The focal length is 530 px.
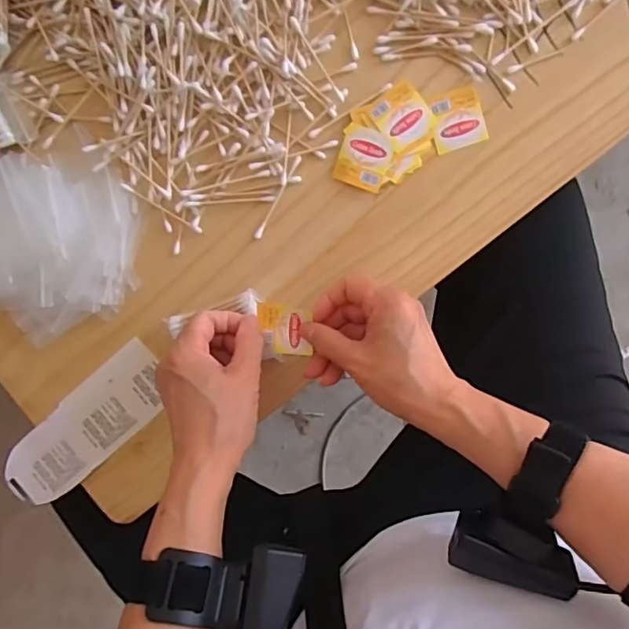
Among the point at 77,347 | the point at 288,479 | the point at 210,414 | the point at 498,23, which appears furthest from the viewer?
the point at 288,479

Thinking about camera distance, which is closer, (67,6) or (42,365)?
(67,6)

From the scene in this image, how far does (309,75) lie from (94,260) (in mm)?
218

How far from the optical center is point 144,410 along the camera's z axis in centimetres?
44.1

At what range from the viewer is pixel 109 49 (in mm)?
401

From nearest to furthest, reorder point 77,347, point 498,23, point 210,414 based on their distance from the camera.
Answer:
point 210,414
point 498,23
point 77,347

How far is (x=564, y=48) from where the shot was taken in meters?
0.390

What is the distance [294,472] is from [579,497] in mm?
695

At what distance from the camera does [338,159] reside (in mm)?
409

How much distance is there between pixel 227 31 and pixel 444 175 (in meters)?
0.192

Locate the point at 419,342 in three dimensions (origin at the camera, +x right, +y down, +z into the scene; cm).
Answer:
(6.7, 1.8, 34.2)

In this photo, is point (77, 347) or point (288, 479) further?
point (288, 479)

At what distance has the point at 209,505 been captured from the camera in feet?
1.011

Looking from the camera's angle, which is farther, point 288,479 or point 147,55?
point 288,479

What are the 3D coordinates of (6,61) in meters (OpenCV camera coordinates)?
(-0.239, -0.196, 0.416)

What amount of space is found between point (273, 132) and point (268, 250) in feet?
0.296

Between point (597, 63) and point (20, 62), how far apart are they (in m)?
0.438

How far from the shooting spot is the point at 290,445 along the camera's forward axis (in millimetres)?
923

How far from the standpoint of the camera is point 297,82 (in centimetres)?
40.1

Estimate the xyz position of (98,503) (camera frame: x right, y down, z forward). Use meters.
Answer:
(-0.185, 0.162, 0.449)

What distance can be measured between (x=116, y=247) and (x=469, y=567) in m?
0.339

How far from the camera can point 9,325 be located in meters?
0.433

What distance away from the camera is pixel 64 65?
16.36 inches
